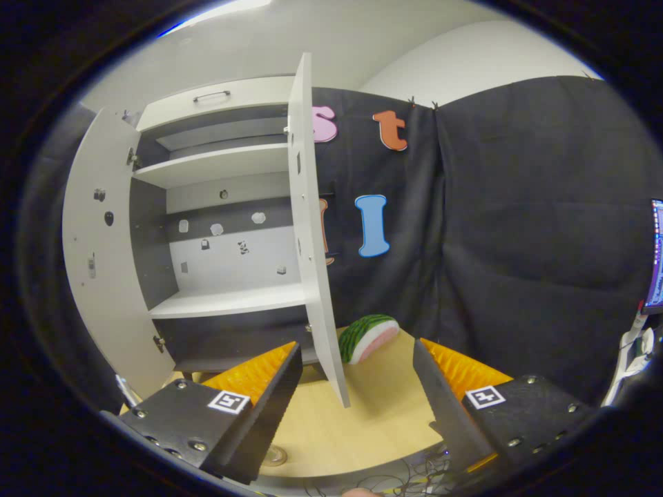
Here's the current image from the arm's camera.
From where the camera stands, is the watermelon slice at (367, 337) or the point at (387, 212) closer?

watermelon slice at (367, 337)

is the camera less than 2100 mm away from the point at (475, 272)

yes

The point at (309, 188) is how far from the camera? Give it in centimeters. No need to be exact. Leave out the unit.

29

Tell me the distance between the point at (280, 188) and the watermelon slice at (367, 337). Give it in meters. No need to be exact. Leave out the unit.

0.72

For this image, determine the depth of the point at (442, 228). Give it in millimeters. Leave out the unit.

1116

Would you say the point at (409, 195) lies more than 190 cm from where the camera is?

no

